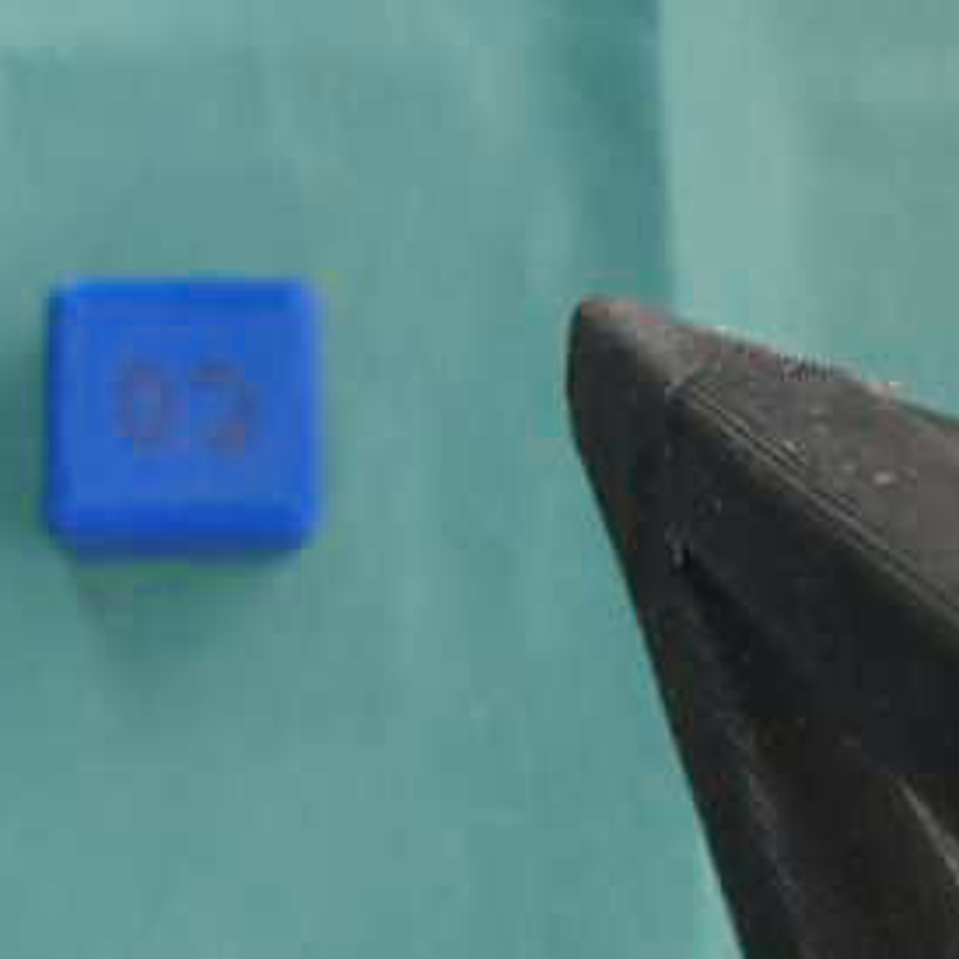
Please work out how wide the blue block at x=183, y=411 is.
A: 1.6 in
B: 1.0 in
A
